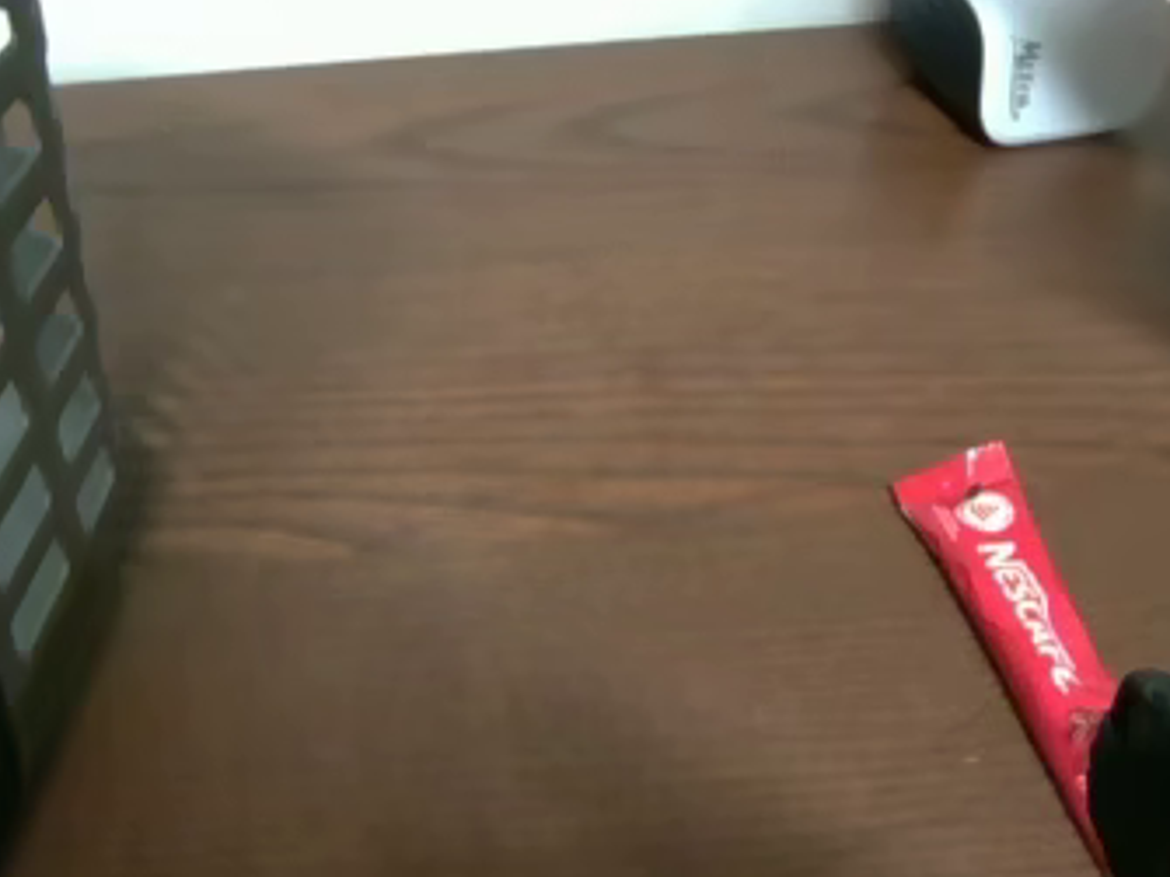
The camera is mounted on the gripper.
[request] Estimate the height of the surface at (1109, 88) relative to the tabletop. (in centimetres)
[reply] 2.9
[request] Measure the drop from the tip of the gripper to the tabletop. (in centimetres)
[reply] 16.0
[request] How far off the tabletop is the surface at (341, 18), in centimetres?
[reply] 2.2
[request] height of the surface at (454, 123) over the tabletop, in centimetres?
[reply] 0.0
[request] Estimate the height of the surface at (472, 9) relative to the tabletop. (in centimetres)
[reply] 2.2
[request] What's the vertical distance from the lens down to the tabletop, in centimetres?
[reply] 24.4
